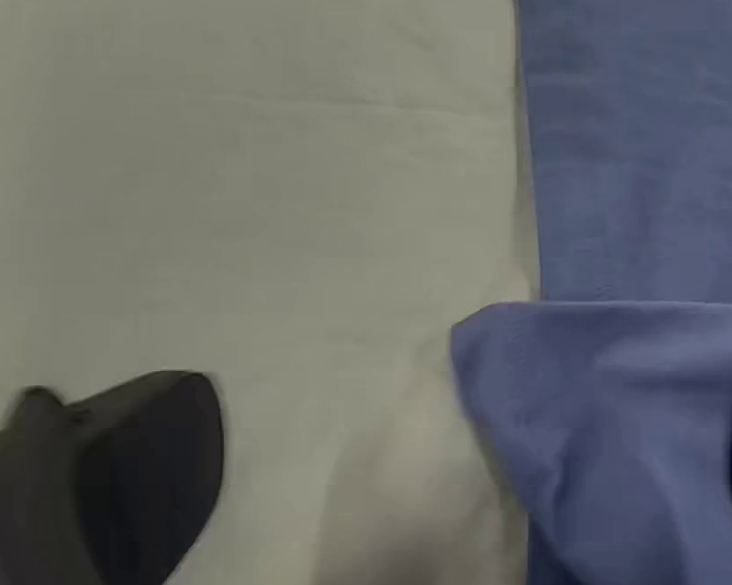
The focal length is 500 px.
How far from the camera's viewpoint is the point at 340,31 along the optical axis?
187mm

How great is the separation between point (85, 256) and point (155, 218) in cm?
3.3

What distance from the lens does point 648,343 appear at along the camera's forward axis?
0.123 metres

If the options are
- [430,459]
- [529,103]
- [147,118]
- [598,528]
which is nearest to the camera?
[598,528]

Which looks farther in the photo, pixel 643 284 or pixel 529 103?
pixel 529 103

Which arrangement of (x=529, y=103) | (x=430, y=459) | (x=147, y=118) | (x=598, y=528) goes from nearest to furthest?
(x=598, y=528), (x=430, y=459), (x=529, y=103), (x=147, y=118)

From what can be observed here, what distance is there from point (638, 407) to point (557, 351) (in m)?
0.027

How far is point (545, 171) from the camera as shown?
0.494 ft

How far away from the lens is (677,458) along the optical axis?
102mm

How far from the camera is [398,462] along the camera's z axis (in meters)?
0.137

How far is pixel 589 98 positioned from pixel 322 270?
109 mm

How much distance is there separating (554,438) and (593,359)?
2.4cm

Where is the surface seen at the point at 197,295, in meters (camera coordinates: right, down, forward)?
(-0.055, 0.003, 0.163)

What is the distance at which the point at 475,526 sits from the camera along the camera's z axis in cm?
12.8

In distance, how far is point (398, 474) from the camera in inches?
5.35

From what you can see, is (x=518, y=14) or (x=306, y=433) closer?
(x=306, y=433)

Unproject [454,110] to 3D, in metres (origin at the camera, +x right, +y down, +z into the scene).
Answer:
(0.030, -0.063, 0.165)

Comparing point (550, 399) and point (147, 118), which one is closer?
point (550, 399)

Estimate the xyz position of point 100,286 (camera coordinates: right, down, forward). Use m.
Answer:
(-0.096, 0.003, 0.171)

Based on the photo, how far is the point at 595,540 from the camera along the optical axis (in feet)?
0.375

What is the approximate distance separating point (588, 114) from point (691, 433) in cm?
10.9

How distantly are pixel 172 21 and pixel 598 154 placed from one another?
0.201 m

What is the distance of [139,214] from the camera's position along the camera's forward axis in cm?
17.7
